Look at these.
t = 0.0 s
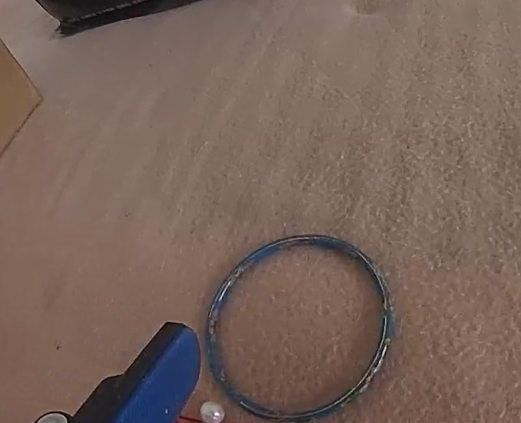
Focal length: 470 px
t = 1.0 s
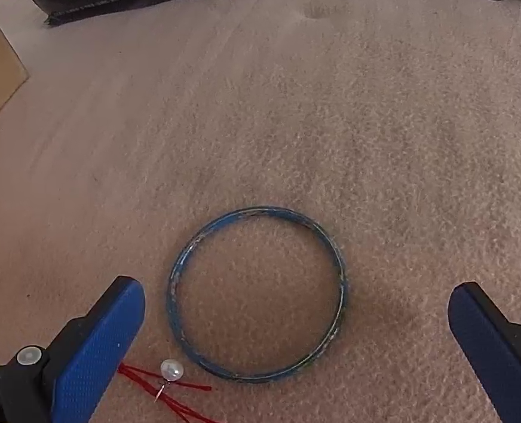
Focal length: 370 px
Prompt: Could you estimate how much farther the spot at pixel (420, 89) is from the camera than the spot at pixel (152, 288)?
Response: 2.5 centimetres.

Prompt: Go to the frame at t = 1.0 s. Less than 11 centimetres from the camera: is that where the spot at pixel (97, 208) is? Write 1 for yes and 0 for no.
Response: 0

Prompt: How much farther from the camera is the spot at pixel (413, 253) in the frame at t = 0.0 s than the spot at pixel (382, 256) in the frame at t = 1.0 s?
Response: 2.9 centimetres.

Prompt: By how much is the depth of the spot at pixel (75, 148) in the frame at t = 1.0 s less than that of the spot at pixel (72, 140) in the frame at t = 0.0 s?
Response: 8.8 centimetres.

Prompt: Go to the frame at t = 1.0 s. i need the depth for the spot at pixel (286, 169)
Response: 16.2 centimetres.

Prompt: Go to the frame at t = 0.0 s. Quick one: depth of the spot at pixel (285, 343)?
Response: 16.2 centimetres.

